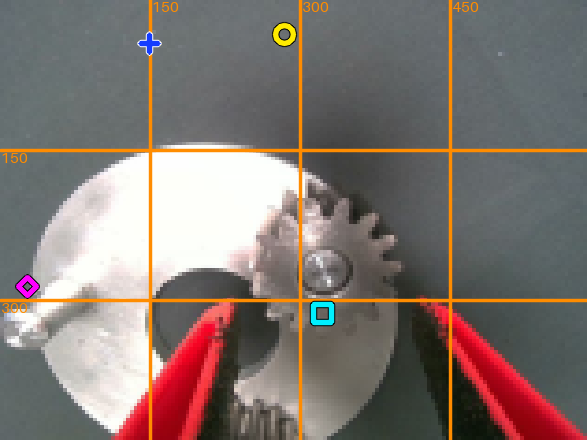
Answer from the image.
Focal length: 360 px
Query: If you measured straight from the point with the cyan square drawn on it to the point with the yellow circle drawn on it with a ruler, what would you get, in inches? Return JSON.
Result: {"result_in": 3.5}
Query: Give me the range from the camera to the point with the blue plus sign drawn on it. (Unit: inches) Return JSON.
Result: {"result_in": 4.6}
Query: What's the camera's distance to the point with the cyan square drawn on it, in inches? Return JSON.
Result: {"result_in": 3.8}
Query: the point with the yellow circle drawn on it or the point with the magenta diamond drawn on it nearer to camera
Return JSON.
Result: {"result": "point with the yellow circle drawn on it"}
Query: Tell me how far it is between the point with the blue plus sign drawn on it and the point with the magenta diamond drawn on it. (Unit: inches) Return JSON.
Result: {"result_in": 4.2}
